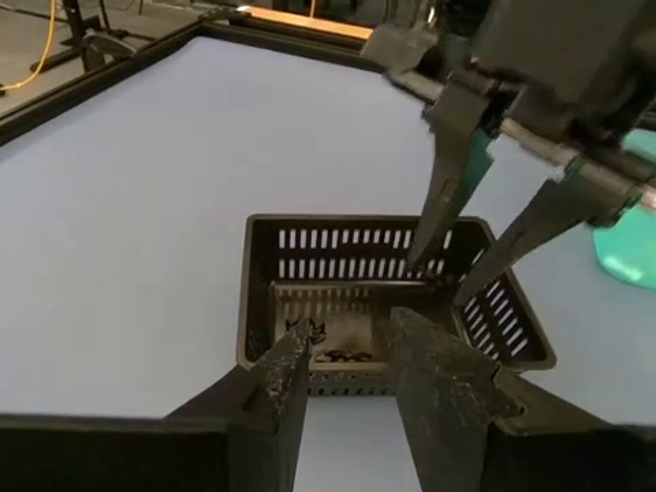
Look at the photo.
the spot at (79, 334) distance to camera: 265 mm
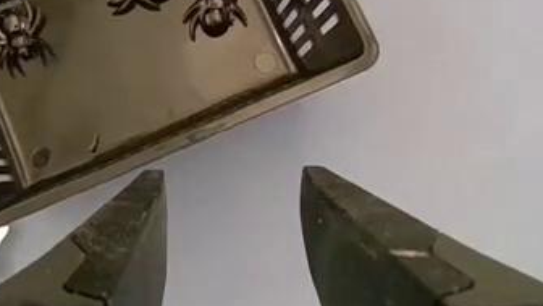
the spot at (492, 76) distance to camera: 242 mm
